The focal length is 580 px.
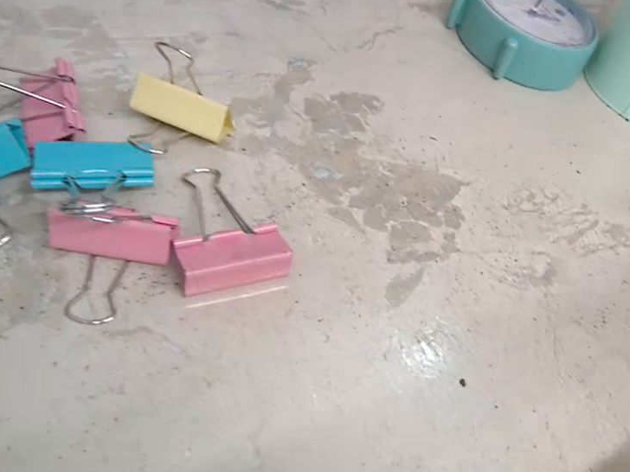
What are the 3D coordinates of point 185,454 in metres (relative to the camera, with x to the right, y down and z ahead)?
(-0.048, 0.083, 0.250)

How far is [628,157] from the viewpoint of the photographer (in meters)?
0.438

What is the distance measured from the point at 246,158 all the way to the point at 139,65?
9.3 centimetres

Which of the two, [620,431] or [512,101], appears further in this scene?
[512,101]

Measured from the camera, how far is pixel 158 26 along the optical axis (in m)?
0.430

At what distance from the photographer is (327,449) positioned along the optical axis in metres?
0.257

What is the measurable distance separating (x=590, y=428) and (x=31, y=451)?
0.246 meters

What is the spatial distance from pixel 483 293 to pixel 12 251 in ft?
0.752

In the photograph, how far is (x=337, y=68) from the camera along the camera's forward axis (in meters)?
0.437

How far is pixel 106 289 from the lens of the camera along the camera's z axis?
296 mm

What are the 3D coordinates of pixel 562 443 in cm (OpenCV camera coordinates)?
(12.4, 9.8, 26.8)

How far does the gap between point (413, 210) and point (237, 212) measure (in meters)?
0.103

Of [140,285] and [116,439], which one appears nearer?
[116,439]

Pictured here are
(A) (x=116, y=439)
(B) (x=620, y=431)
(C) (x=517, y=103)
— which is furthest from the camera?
(C) (x=517, y=103)

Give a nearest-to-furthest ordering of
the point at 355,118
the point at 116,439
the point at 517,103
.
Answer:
the point at 116,439, the point at 355,118, the point at 517,103

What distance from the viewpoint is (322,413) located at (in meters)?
0.267

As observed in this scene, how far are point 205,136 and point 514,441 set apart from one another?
23.1cm

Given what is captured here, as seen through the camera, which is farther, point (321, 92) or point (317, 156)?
point (321, 92)

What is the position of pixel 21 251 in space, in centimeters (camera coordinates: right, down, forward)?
(-12.6, 0.8, 30.3)

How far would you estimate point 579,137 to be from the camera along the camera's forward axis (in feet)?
1.447

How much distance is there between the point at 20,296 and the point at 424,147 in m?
0.241

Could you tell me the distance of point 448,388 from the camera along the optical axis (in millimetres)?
281

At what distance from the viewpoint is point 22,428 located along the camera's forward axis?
25.1 cm
